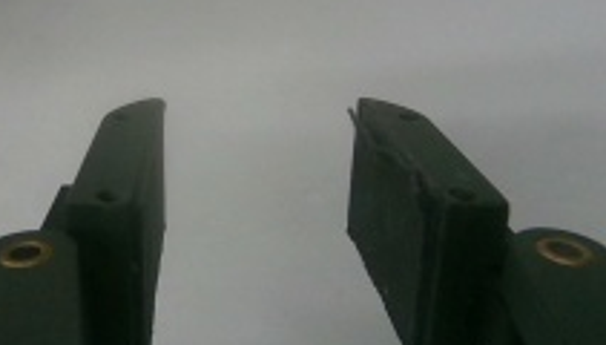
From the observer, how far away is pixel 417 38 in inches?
7.07

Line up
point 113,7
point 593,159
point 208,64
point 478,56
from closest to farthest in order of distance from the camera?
point 593,159 → point 478,56 → point 208,64 → point 113,7

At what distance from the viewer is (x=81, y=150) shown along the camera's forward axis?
194 millimetres

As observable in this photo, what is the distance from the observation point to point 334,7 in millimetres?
195

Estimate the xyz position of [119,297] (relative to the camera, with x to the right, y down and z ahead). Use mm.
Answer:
(-23, 15, 76)

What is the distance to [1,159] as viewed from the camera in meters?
0.202

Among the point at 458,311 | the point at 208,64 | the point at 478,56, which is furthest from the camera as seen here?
the point at 208,64

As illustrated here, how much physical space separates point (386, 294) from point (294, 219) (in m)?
0.071

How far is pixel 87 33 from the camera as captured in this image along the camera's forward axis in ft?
0.733

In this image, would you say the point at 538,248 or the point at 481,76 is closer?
the point at 538,248

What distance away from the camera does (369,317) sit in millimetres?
146

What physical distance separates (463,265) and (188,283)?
98 millimetres

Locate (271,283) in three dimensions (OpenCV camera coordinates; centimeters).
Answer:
(-0.8, 2.7, 15.6)

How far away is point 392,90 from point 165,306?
0.083m

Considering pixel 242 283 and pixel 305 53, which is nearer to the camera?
pixel 242 283

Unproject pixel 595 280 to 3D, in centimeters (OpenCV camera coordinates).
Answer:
(2.9, 1.1, 7.0)

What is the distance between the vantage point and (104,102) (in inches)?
7.96

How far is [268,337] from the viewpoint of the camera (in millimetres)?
149

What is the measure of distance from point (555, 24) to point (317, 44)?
6.3cm

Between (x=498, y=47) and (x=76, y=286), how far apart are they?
0.138 meters

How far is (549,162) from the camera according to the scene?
0.151m

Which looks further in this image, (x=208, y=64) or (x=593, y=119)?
(x=208, y=64)

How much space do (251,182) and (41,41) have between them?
11.7 cm
